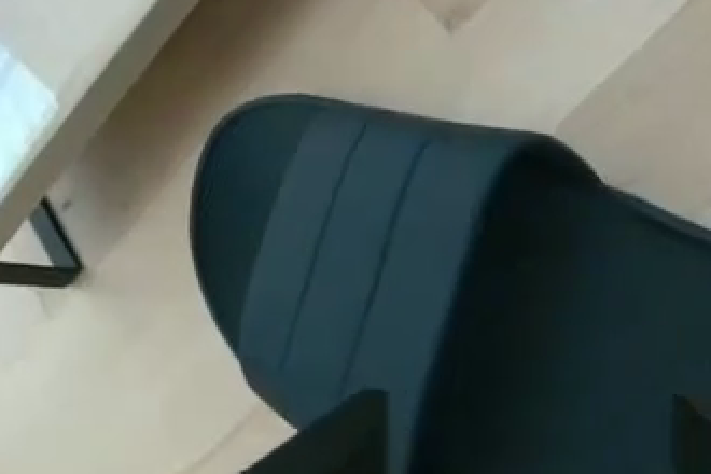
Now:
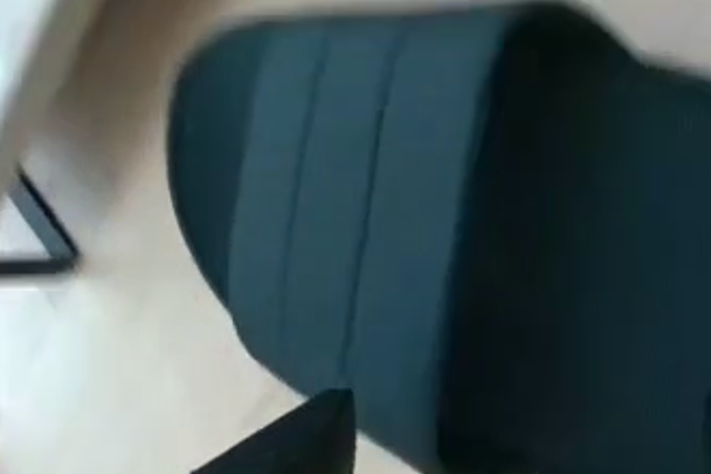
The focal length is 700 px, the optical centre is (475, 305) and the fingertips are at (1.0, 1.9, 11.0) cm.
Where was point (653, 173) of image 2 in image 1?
[606, 282]
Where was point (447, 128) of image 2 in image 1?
[450, 227]
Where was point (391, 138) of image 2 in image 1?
[403, 227]
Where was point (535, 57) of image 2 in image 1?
[523, 180]
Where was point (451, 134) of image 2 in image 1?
[453, 233]
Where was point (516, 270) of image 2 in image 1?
[486, 342]
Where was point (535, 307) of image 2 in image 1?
[498, 374]
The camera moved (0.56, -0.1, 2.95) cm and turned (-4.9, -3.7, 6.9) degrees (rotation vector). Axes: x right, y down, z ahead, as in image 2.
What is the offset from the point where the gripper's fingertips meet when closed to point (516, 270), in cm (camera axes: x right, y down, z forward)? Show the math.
Match in image 1: (486, 342)
Lens distortion: small, but the shift is too small to rely on once the turn is undone
Estimated depth ≈ 15.0 cm
Right of the camera = (x - centre x) × depth / focal length = (516 - 475) × 15.0 / 700 = 0.9 cm
Down from the camera = (y - centre y) × depth / focal length = (270 - 305) × 15.0 / 700 = -0.8 cm
From the fingertips = (right, down, depth) - fingertips = (0.9, -0.8, 15.0) - (1.0, 1.9, 11.0) = (-0.1, -2.7, 4.0) cm
Would closing now pinch that exact spot? no
